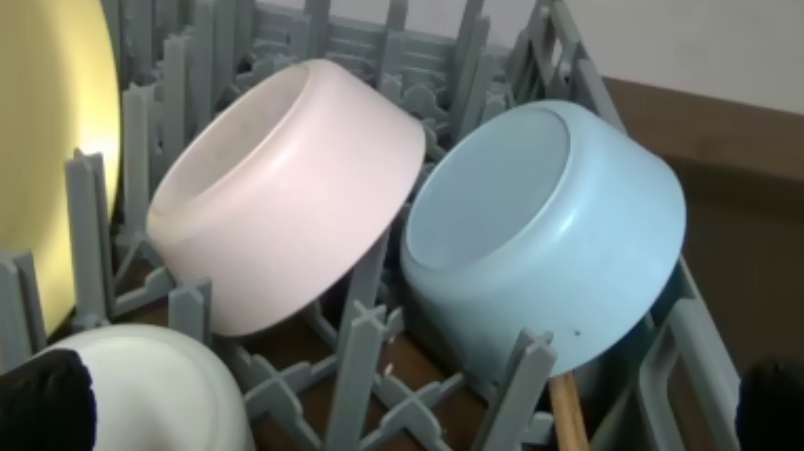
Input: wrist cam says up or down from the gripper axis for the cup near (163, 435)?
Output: I'd say down.
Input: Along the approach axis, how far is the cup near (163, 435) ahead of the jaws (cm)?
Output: It's 3.1 centimeters.
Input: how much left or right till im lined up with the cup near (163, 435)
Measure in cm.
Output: 5.1 centimeters left, approximately.
